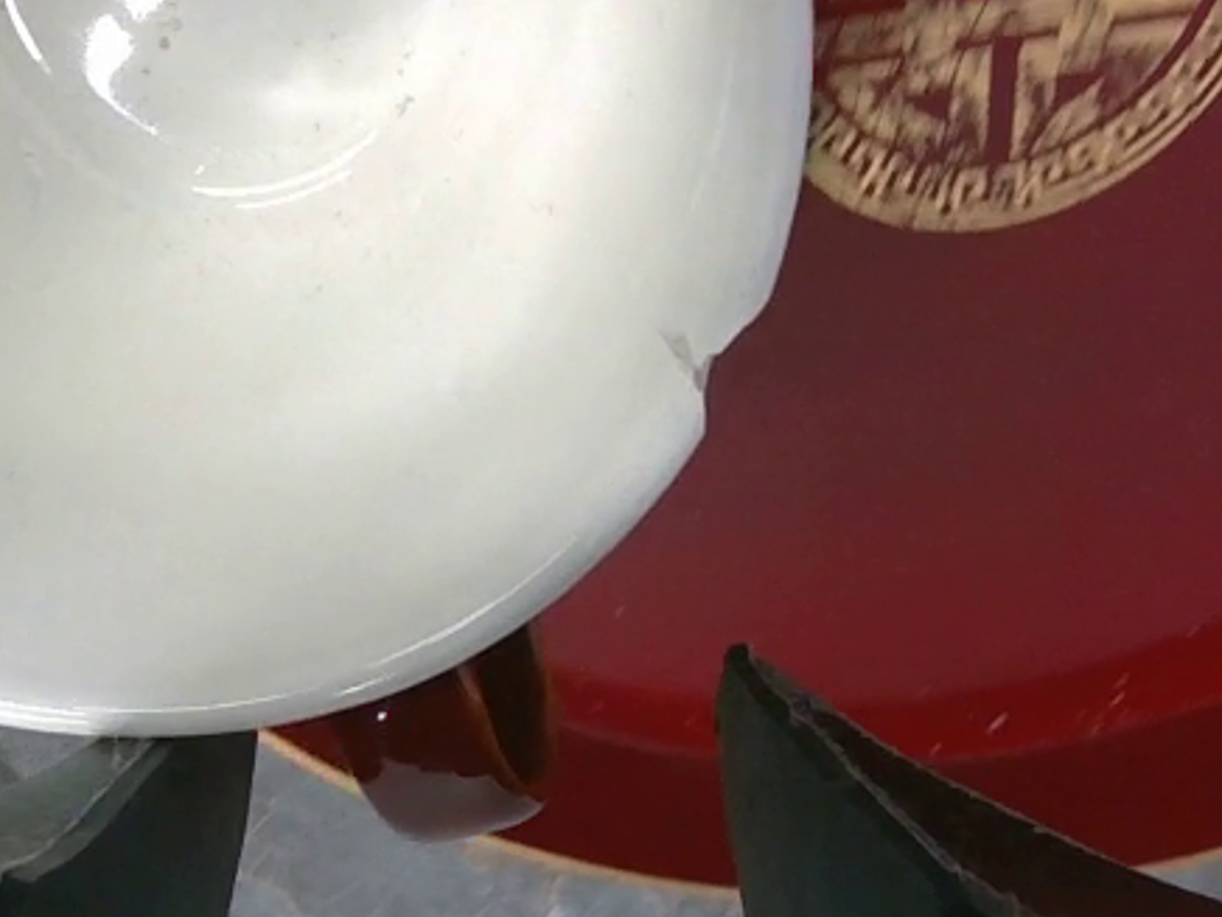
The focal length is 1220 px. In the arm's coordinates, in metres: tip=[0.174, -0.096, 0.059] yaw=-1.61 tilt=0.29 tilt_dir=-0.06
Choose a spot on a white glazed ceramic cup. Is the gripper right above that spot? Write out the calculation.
White glazed ceramic cup: at (65, 262)
Spot straight below the gripper: (479, 670)
Error right in the picture ~ -0.046 m
Error up in the picture ~ 0.047 m
Picture right, in the arm's axes = (cos(yaw), sin(yaw)) = (cos(-1.61), sin(-1.61)) = (-0.039, -0.999)
Picture up, in the arm's axes = (-sin(yaw), cos(yaw)) = (0.999, -0.039)
Move = error right * picture right + error up * picture up = -0.046 * (-0.039, -0.999) + 0.047 * (0.999, -0.039) = (0.049, 0.044) m
Goal = tip + move = (0.174, -0.096) + (0.049, 0.044) = (0.223, -0.052) m
Distance to move = sqrt(0.049**2 + 0.044**2) = 0.066 m
Lined up (within 0.02 m)? 0.066 >= 0.02, so no
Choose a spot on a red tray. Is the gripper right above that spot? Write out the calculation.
Red tray: at (1178, 494)
Spot straight below the gripper: (479, 670)
Error right in the picture ~ 0.114 m
Error up in the picture ~ -0.007 m (measured in the arm's xy plane; from this camera angle, the point appears above the landing spot)
Picture right, in the arm's axes = (cos(yaw), sin(yaw)) = (cos(-1.61), sin(-1.61)) = (-0.039, -0.999)
Picture up, in the arm's axes = (-sin(yaw), cos(yaw)) = (0.999, -0.039)
Move = error right * picture right + error up * picture up = 0.114 * (-0.039, -0.999) + (-0.007) * (0.999, -0.039) = (-0.011, -0.114) m
Goal = tip + move = (0.174, -0.096) + (-0.011, -0.114) = (0.163, -0.210) m
Distance to move = sqrt((-0.011)**2 + (-0.114)**2) = 0.115 m
Lined up (within 0.02 m)? 0.115 >= 0.02, so no
